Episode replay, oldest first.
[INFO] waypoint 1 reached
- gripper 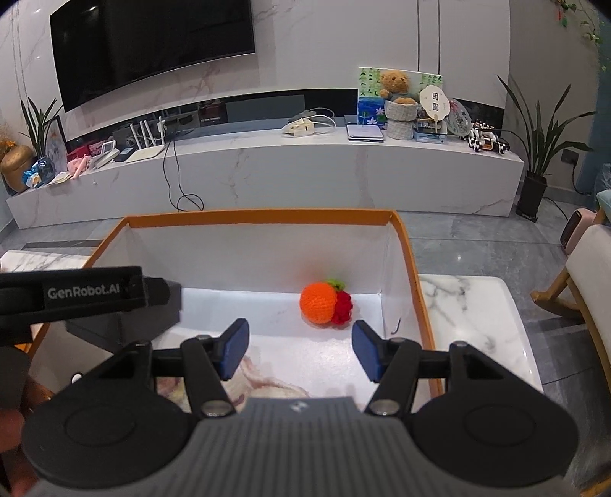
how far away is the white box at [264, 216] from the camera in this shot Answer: 0.266 meters
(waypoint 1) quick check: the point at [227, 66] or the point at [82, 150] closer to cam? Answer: the point at [227, 66]
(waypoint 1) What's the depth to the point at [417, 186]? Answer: 1.115 meters
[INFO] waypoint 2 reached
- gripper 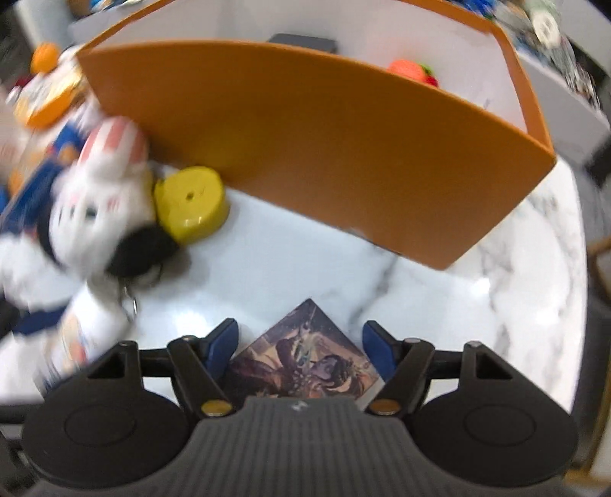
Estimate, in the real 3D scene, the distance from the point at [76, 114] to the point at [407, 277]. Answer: 0.280 meters
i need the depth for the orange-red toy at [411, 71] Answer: 0.213 meters
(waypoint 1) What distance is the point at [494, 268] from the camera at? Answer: 0.898 meters
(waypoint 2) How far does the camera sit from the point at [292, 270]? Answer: 0.177 meters
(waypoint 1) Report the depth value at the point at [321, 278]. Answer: 0.309 meters
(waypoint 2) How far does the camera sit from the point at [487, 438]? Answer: 0.040 meters
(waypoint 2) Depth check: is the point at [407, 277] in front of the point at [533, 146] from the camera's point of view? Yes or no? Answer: no
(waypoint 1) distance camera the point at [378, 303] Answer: 0.309 meters
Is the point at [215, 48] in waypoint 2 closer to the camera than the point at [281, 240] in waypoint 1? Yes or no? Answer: yes
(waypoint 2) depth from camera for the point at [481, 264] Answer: 0.179 meters
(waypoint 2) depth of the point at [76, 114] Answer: 0.152 meters
